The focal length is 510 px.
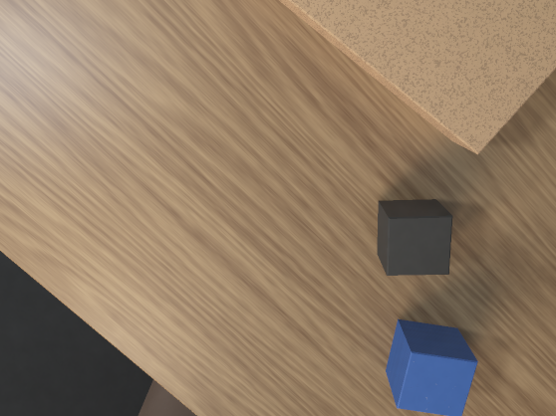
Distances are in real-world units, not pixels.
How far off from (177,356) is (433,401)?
0.524ft

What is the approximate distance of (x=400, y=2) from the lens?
0.751 feet

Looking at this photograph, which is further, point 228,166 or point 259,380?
point 259,380

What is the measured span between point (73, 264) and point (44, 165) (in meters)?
0.06

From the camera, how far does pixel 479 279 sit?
31.2 cm

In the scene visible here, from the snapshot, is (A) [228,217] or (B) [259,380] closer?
(A) [228,217]

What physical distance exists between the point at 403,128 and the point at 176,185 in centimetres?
13.4

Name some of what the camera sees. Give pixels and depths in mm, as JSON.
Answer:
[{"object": "cube", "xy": [429, 368], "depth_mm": 288}, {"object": "block", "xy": [414, 237], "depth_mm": 271}, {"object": "box", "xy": [438, 32], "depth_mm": 232}]

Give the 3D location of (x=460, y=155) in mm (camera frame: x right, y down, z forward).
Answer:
(104, -30, 291)

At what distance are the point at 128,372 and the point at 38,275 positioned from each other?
22.05 inches

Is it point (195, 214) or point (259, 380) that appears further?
point (259, 380)

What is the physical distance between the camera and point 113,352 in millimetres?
830

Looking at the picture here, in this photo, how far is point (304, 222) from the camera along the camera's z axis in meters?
0.30

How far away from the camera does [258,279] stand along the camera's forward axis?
316 mm

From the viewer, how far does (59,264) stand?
316mm

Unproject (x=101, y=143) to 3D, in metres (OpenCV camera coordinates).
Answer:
(-0.103, -0.037, 0.294)

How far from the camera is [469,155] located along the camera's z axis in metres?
0.29

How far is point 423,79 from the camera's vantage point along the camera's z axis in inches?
9.37
